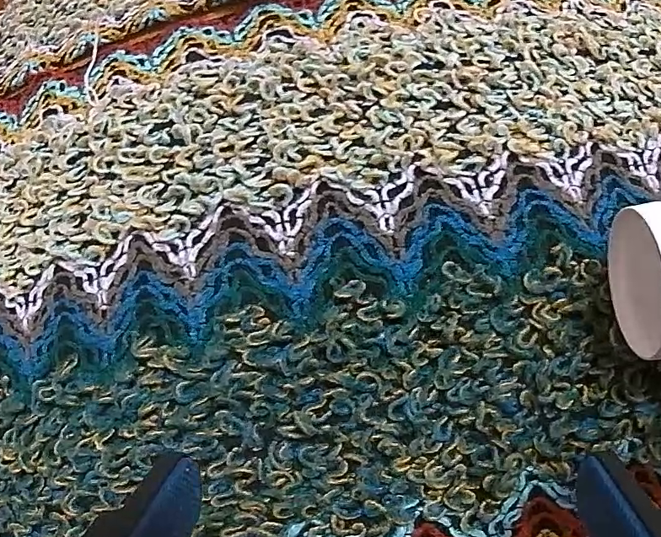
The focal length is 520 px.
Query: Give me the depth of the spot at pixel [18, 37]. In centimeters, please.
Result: From where the picture was taken, the spot at pixel [18, 37] is about 26.5 cm away.
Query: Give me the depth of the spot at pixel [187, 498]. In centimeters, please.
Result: From where the picture was taken, the spot at pixel [187, 498] is about 10.5 cm away.
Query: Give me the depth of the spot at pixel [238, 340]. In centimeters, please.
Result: From where the picture was taken, the spot at pixel [238, 340] is about 18.8 cm away.
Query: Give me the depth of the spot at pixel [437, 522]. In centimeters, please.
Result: From where the picture was taken, the spot at pixel [437, 522] is about 16.1 cm away.
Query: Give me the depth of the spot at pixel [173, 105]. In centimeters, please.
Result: From where the picture was taken, the spot at pixel [173, 105] is about 22.8 cm away.
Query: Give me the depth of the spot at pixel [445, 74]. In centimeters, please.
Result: From where the picture was taken, the spot at pixel [445, 74] is about 21.5 cm away.
